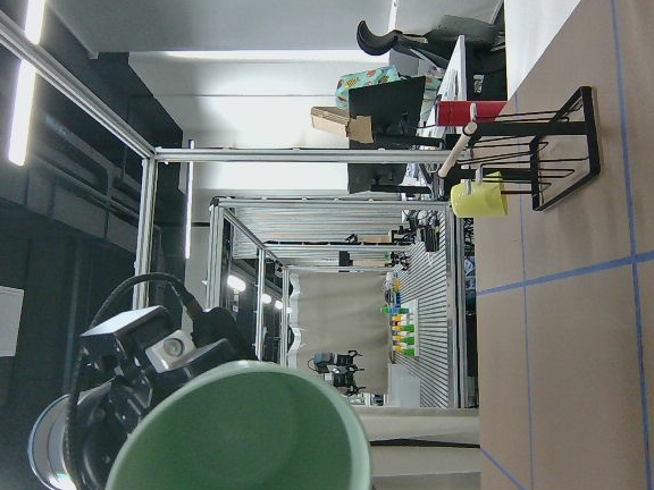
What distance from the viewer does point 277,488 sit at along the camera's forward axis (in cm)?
22.9

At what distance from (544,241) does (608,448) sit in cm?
36.4

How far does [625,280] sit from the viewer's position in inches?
25.62

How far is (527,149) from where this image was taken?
101.5 centimetres

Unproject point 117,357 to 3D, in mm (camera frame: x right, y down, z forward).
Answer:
(-101, 55, 254)

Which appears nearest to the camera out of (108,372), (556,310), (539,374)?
(108,372)

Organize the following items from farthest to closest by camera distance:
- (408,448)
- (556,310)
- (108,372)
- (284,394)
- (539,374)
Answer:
(408,448) → (539,374) → (556,310) → (108,372) → (284,394)

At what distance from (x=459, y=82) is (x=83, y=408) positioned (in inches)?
86.36

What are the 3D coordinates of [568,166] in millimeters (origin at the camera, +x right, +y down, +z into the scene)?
(377, -123, 815)

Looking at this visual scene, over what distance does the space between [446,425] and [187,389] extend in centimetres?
191.1

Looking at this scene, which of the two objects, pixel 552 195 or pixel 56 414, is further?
pixel 552 195

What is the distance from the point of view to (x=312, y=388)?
0.647 feet

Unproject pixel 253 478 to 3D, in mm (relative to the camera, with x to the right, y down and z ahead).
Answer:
(-33, 104, 235)

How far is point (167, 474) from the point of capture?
0.209 metres

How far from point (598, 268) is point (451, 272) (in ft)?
4.291

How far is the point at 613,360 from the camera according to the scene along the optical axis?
67.9cm

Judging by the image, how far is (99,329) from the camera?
0.917 ft

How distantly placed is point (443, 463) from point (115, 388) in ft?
5.799

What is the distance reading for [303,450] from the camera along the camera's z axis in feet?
0.729

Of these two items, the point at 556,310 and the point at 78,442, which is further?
the point at 556,310

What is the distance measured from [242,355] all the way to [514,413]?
88.4 centimetres

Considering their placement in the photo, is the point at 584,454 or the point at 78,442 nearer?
the point at 78,442

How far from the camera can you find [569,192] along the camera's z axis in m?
0.807
